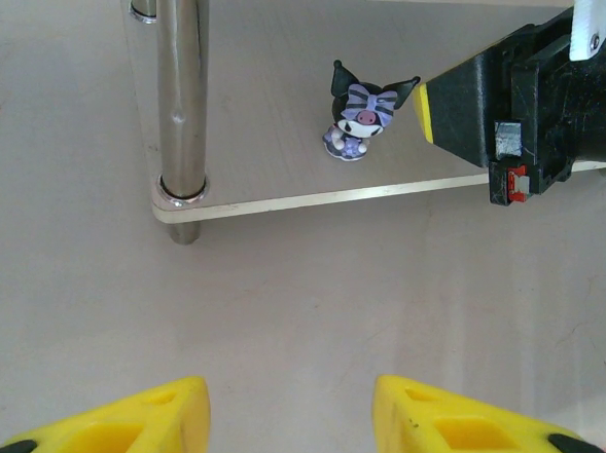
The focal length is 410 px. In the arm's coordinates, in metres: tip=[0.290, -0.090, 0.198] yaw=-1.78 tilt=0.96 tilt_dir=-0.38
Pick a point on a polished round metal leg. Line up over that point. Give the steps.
Polished round metal leg: pixel (181, 103)
Where the gripper would land: (224, 436)
Error right in the picture ≈ -0.040 m
Error up in the picture ≈ 0.124 m
Picture right, in the arm's axes = (cos(yaw), sin(yaw)) = (cos(-1.78), sin(-1.78)) = (-0.208, -0.978)
Picture up, in the arm's axes = (-sin(yaw), cos(yaw)) = (0.978, -0.208)
Move = error right × picture right + error up × picture up = -0.040 × (-0.208, -0.978) + 0.124 × (0.978, -0.208) = (0.130, 0.013) m
Goal = tip + move = (0.290, -0.090) + (0.130, 0.013) = (0.420, -0.077) m
Length of the move = √(0.130² + 0.013²) = 0.131 m
Lined up before the move (within 0.02 m)? 0.131 ≥ 0.02, so no
